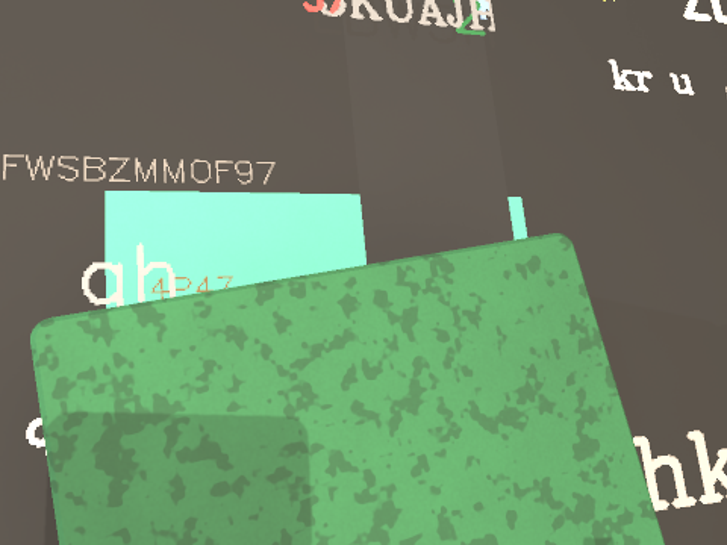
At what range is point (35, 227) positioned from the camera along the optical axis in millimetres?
163

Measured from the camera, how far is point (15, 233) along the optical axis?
0.162 metres

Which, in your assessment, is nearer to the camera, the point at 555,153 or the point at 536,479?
the point at 536,479

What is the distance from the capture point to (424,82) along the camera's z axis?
205 mm

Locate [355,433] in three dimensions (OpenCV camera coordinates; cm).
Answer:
(-0.2, 3.1, 13.3)

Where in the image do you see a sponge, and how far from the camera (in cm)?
[347, 411], 13.4 cm

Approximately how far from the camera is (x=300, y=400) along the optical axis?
132mm

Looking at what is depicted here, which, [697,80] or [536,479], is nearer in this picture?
[536,479]

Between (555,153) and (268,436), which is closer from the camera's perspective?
(268,436)

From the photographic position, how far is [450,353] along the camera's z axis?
0.143 m

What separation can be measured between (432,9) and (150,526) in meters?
0.165

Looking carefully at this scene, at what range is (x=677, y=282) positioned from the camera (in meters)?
0.213

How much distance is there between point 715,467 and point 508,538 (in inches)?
3.78

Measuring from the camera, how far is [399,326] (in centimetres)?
14.2

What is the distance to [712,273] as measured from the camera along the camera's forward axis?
21.8 cm

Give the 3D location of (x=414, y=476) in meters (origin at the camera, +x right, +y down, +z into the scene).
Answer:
(0.010, 0.039, 0.135)

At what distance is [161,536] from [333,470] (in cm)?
3.2
